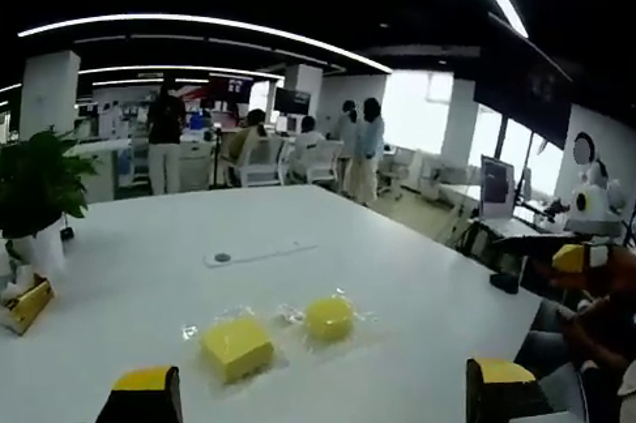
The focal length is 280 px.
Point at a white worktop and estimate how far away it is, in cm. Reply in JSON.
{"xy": [329, 252], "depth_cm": 74.4}
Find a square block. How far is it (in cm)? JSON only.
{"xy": [237, 347], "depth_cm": 34.6}
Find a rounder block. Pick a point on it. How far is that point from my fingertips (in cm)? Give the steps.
Where the fingertips would meet: at (315, 346), depth ≈ 12.4 cm
Rounder block: at (329, 317), depth ≈ 44.2 cm
Ahead = object depth - fingertip depth = 44.2 - 12.4 = 31.8 cm
Right of the fingertips ≈ 1.6 cm
Down from the fingertips ≈ 7.8 cm
Distance = √(ahead² + right² + down²) = √(31.8² + 1.6² + 7.8²) = 32.8 cm
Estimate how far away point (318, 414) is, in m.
0.31
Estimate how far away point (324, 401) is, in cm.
32.8
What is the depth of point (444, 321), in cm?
52.0
